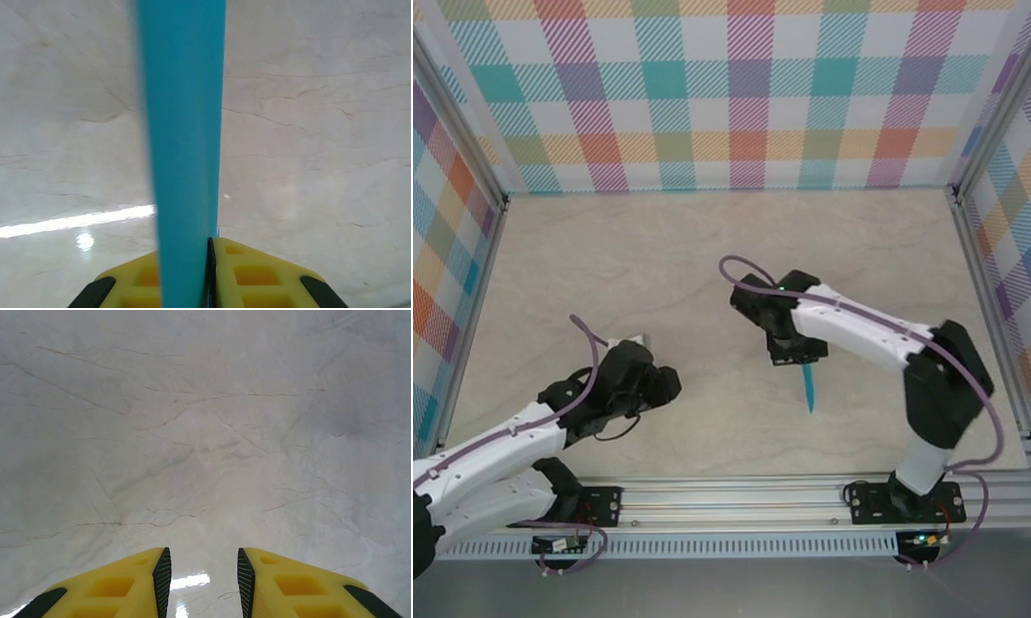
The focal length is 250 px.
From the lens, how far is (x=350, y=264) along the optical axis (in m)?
0.255

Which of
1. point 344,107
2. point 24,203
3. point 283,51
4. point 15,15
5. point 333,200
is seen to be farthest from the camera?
point 333,200

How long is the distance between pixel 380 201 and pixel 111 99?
0.260 m

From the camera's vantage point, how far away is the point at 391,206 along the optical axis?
0.250m

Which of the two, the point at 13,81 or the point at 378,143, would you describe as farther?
the point at 378,143

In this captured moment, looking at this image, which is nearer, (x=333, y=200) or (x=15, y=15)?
(x=15, y=15)

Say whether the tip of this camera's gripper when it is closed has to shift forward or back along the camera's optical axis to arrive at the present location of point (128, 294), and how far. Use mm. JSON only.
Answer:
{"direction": "back", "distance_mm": 36}

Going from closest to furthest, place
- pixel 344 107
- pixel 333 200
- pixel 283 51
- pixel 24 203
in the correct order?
pixel 24 203
pixel 283 51
pixel 344 107
pixel 333 200

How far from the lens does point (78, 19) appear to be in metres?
0.144

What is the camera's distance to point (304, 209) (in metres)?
0.221

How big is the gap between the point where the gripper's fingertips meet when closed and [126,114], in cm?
10.7

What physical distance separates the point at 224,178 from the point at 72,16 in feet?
0.465

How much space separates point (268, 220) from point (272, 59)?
12.9 cm

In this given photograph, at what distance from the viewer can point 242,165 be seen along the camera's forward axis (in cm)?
19.5

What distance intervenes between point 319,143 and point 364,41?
8.6cm

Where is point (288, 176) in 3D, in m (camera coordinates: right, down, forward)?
(0.071, 0.018, 0.209)

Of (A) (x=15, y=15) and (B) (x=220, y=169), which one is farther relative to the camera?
(B) (x=220, y=169)

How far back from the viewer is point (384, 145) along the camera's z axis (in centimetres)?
22.8

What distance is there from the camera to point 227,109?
181mm

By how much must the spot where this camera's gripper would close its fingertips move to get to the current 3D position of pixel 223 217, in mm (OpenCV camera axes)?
(16, 15, 109)

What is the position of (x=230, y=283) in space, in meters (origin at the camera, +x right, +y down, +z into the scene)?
(0.007, 0.031, 0.060)

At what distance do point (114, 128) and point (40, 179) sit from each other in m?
0.057

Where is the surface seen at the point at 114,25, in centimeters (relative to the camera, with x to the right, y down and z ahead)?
(-5.2, -7.7, 15.0)

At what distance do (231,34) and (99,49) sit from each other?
0.280 ft

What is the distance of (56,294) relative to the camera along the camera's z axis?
0.181 metres

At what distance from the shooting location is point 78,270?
181 millimetres

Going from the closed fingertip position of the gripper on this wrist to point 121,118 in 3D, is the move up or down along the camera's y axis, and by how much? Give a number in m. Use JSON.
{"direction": "up", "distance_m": 0.059}
